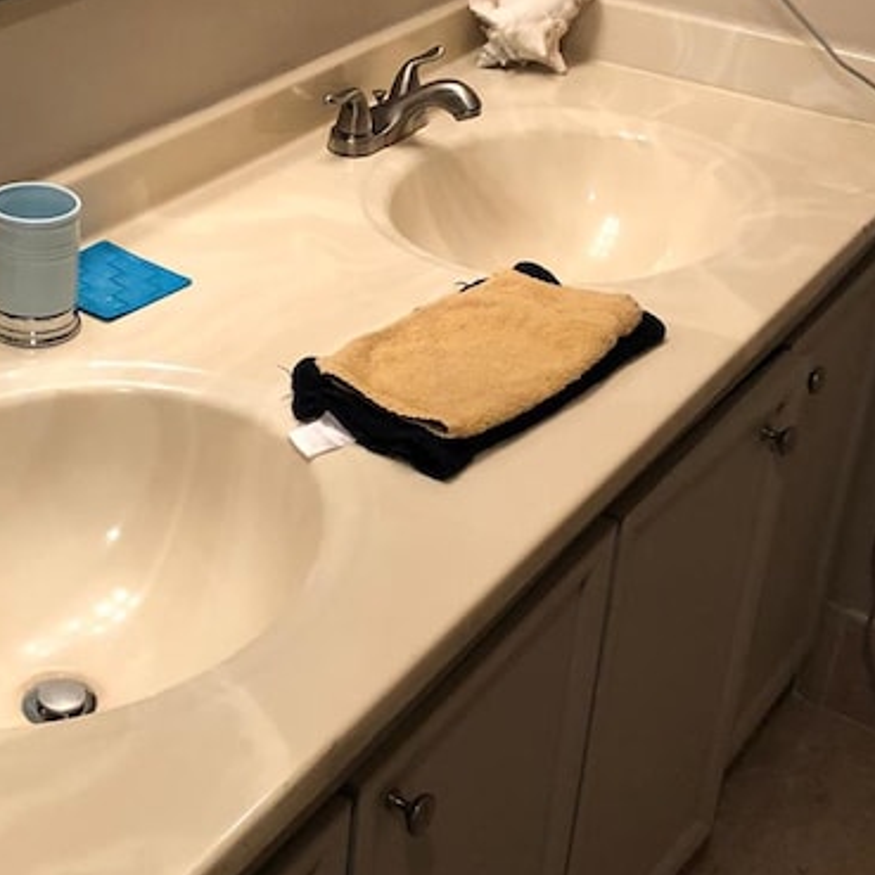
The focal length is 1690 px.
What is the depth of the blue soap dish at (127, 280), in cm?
145.0
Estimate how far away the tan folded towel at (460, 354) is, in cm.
133.5
